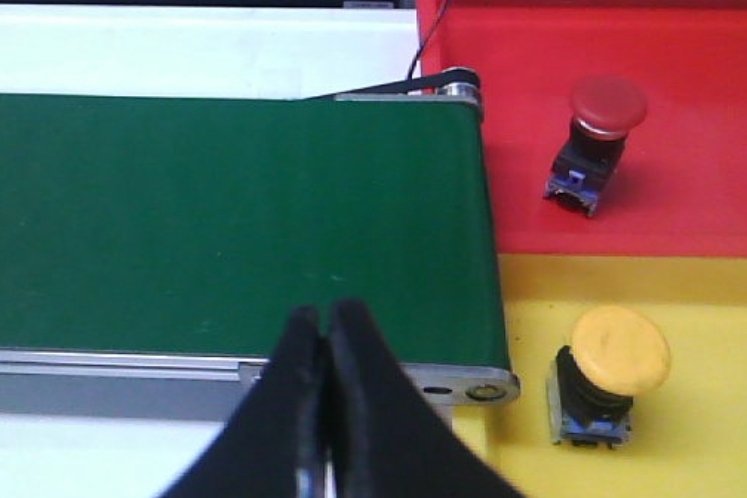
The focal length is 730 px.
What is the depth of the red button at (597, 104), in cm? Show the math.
True size ≈ 3.6 cm
Endpoints: (571, 104), (646, 104)
Size in pixels = 646 - 571 = 75 px
Distance from the camera = focal length * true size / size in pixels = 730 * 3.6 / 75 = 35.0 cm
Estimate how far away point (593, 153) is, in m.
0.388
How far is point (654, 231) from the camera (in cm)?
41.3
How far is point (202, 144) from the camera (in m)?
0.373
